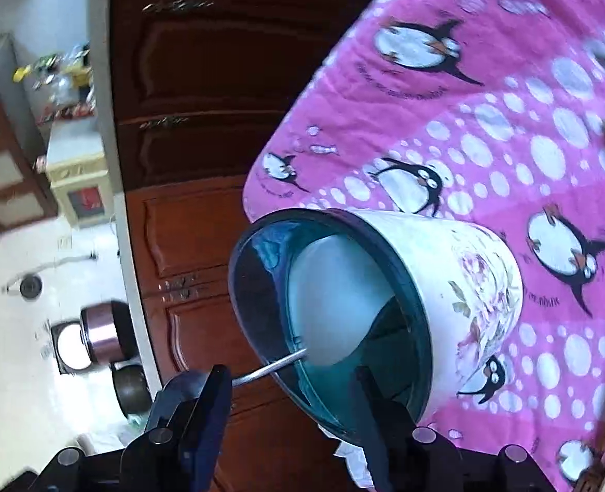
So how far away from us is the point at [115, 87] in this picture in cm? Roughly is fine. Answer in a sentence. Along the camera's viewing axis, the point at [115, 87] is 65 centimetres out.
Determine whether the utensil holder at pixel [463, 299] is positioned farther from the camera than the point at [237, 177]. no
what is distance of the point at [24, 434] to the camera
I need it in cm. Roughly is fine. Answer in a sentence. From the lens, the point at [24, 434] is about 95 centimetres away.
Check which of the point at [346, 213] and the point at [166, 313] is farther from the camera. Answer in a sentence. Of the point at [346, 213] and the point at [166, 313], the one with the larger depth is the point at [166, 313].
